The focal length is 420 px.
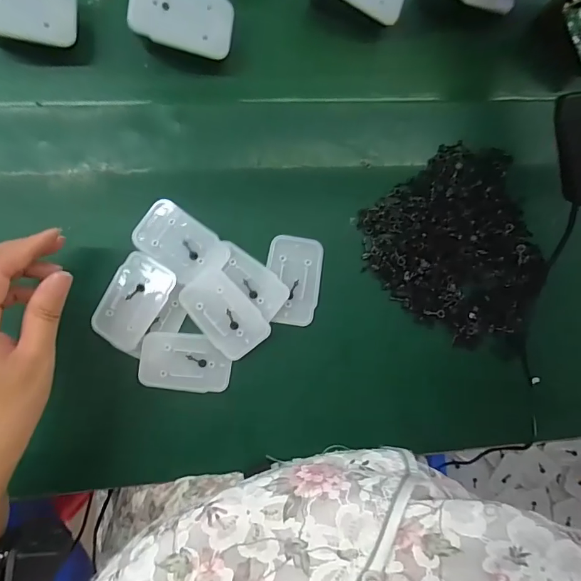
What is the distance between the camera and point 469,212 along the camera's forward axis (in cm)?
35.3

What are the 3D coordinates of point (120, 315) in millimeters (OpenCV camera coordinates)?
(-130, 19, 317)

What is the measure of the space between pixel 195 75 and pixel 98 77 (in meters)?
0.07

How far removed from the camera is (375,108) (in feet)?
1.13

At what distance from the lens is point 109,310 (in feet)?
1.04

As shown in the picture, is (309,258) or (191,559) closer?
(191,559)

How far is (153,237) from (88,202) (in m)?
0.06

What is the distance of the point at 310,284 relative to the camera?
0.34 m

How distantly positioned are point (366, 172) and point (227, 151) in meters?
0.11

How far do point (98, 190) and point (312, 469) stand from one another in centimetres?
25.0

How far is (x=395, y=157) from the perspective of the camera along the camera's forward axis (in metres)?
0.34

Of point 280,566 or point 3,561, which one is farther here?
point 3,561

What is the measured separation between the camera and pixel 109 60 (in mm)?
318

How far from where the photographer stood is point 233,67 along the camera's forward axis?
0.34 m

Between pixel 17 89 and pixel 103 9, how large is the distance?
0.09m

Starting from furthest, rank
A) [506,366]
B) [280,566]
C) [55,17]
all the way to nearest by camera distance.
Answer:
1. [506,366]
2. [55,17]
3. [280,566]

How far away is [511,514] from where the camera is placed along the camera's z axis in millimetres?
192

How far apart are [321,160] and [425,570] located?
0.896ft

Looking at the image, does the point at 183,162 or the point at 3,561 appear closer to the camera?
the point at 3,561

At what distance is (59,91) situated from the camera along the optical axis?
1.028 ft

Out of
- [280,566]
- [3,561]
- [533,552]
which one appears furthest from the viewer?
[3,561]

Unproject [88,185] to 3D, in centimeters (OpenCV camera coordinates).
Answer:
(-15.2, -7.9, 31.4)

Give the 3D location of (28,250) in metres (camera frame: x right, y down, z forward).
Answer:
(-0.160, -0.024, 0.254)
